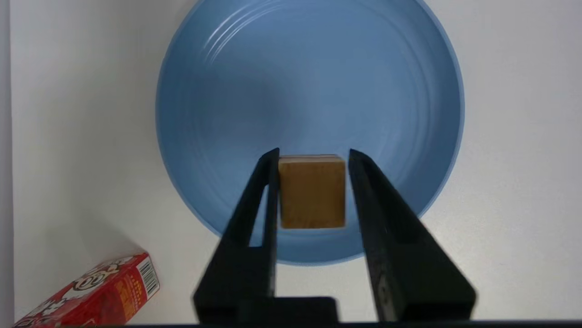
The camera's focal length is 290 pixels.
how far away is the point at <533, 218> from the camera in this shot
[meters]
It's about 0.216 meters away.
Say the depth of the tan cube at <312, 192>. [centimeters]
11.4 centimeters or so.
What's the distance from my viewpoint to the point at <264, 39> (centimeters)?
20.9 centimeters from the camera.
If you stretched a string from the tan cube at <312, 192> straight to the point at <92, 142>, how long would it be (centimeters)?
Close to 20.8 centimeters.
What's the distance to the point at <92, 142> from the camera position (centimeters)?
About 23.4 centimeters from the camera.
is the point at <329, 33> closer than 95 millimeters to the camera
No.
